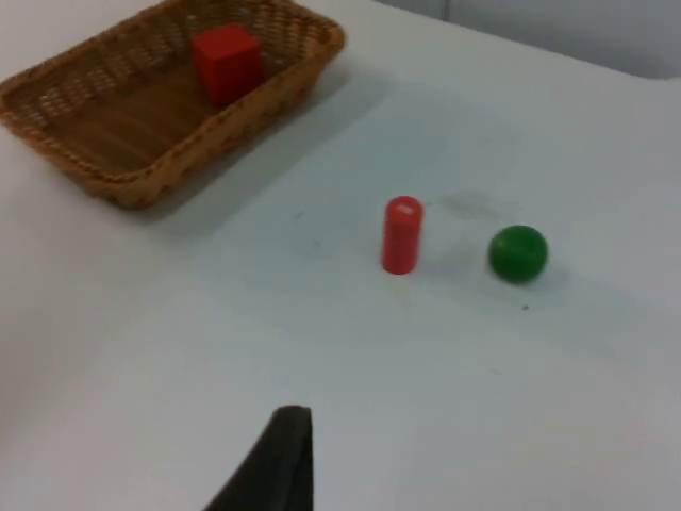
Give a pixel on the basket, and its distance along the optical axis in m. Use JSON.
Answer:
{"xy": [128, 192], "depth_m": 0.498}

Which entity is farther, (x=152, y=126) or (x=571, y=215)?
(x=152, y=126)

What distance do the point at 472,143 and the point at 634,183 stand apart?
0.146 metres

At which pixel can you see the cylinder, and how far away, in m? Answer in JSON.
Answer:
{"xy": [401, 235], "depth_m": 0.475}

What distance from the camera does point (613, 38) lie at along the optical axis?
70.4cm

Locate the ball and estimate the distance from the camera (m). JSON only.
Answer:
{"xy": [517, 254], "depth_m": 0.480}

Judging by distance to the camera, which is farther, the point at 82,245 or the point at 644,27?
the point at 644,27

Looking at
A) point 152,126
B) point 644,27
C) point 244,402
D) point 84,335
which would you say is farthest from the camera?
point 644,27

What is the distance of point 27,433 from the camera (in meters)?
0.421

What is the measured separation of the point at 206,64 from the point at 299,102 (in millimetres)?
98

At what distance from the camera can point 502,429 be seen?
1.384ft

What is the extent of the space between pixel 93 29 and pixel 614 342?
2.115ft

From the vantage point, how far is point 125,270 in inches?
20.11

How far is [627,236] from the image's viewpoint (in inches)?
21.08

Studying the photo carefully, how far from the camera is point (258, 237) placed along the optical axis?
53.4 cm

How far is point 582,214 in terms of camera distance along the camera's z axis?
21.74 inches

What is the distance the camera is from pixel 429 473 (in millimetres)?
403

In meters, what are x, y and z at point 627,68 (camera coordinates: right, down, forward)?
(0.314, -0.226, 0.718)

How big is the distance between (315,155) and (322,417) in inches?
10.64

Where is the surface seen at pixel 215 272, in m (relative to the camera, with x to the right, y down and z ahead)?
(-0.098, -0.002, 0.510)
